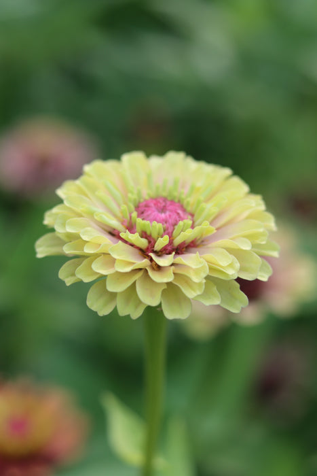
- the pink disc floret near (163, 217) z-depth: 0.219 m.
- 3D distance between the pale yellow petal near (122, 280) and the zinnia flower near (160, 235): 0.019 m.
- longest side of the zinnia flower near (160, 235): 0.059 m.
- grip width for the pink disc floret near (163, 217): 0.017 m.
